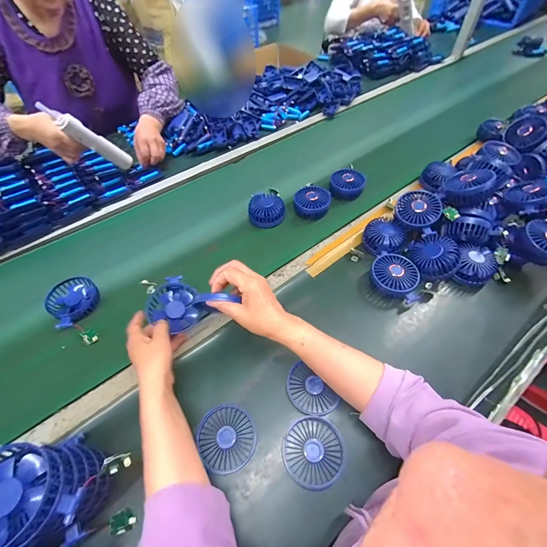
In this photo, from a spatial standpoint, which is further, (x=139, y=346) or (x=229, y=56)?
(x=229, y=56)

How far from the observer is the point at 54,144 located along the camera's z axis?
2.218 feet

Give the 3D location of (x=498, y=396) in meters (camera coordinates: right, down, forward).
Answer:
(0.360, 0.197, 0.459)

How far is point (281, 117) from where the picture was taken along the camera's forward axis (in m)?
0.919

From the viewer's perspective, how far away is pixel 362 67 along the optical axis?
1075mm

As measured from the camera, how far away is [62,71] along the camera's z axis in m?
0.766

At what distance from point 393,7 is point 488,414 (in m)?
1.427

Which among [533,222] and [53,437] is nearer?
[53,437]

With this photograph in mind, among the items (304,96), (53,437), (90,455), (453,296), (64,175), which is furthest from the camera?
(304,96)

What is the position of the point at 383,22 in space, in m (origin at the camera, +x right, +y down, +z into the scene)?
(0.445, -1.014, 1.161)

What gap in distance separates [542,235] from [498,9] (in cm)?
140.8

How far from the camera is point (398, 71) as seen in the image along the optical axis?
3.485 ft

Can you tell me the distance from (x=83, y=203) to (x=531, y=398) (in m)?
1.494

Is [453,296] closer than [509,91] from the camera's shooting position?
Yes

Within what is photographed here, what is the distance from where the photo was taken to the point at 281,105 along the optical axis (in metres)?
0.944

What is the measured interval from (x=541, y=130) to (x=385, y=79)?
1.926 ft

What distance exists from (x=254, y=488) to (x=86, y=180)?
79.3 cm

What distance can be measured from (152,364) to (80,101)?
2.771 ft

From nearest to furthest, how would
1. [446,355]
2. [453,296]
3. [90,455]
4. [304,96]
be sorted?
[90,455]
[446,355]
[453,296]
[304,96]

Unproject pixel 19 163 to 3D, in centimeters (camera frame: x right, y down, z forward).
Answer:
(-67.3, -29.0, 76.0)

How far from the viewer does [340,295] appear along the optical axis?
585 millimetres

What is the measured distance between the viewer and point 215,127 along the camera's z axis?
86.5cm

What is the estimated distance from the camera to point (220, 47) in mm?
2287
